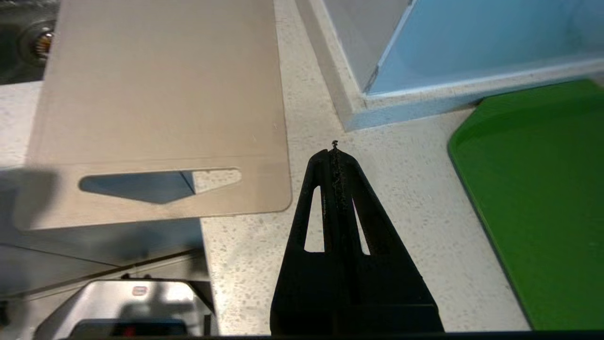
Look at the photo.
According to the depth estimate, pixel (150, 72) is 34 centimeters from the camera.
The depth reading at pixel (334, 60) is 32 centimeters.
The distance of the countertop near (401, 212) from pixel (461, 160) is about 10 centimeters.
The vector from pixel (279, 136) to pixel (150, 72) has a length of 16 centimeters.
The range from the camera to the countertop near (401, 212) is 31 centimeters.
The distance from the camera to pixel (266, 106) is 34 centimeters.
